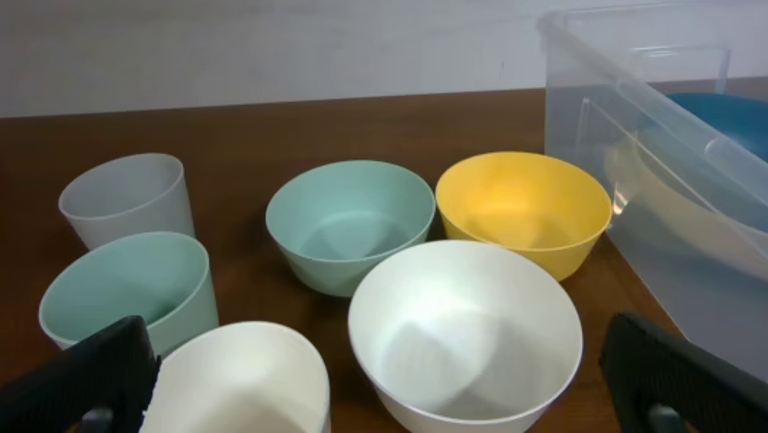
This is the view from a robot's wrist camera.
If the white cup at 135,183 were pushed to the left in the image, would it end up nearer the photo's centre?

No.

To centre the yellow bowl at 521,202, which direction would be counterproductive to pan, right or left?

Left.

